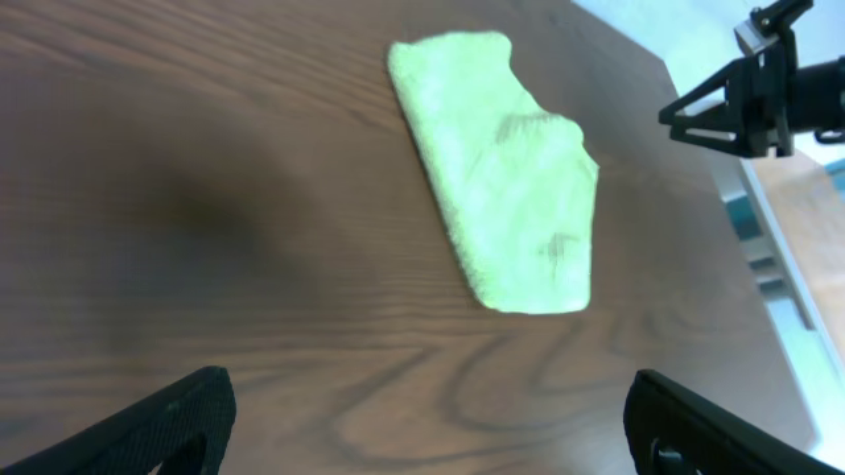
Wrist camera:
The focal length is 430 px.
[request] Suppose you drive the end effector forward by 21 inches. Would you still come up short of the cloth at (511, 169)? True or false?
[reply] false
[request] Quick one: lateral offset from the jaws to the cloth at (511, 169)? Answer in inches.
[reply] right: 3.5
